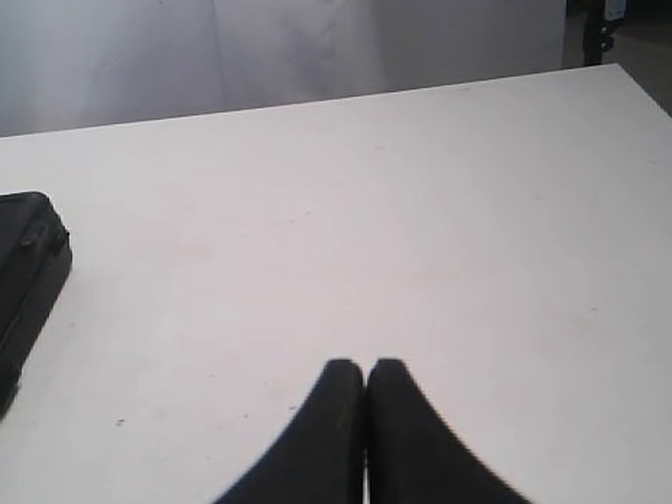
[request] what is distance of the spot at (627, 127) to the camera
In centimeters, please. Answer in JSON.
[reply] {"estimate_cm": 55.5}
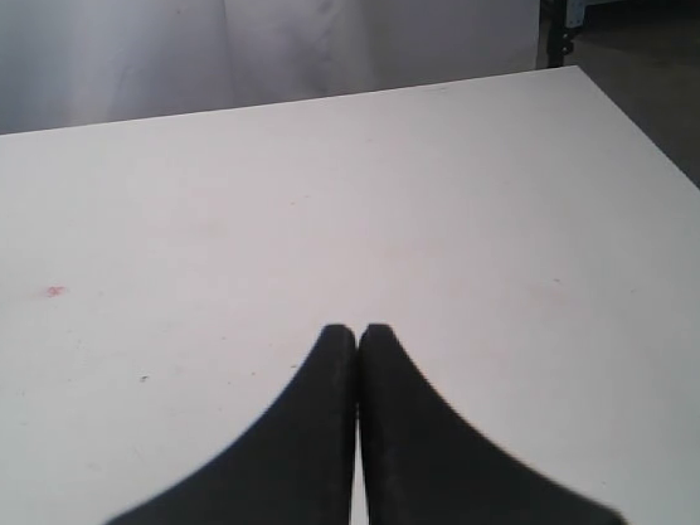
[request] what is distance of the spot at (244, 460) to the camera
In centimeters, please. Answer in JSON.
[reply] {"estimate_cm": 7.2}
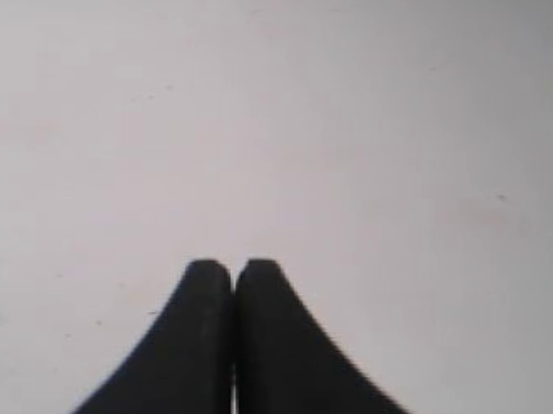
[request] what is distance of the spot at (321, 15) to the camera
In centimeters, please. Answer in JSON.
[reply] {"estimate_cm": 55.5}
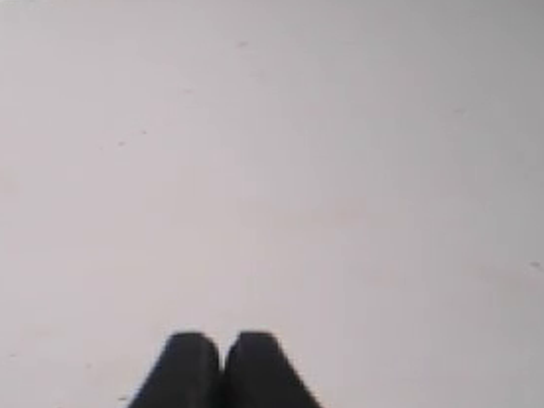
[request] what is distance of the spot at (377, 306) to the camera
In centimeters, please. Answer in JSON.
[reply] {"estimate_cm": 38.8}
